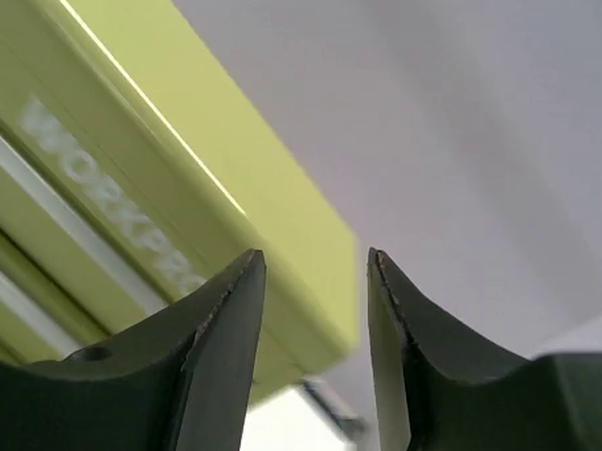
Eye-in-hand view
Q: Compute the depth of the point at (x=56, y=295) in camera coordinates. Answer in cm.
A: approx. 30.9 cm
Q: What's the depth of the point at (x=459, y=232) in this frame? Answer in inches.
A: approx. 24.2 in
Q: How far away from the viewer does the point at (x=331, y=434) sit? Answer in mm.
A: approx. 642 mm
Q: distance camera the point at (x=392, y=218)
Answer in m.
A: approx. 0.619 m
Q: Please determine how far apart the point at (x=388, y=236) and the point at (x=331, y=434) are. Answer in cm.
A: approx. 25.3 cm
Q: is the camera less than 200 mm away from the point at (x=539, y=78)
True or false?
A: false
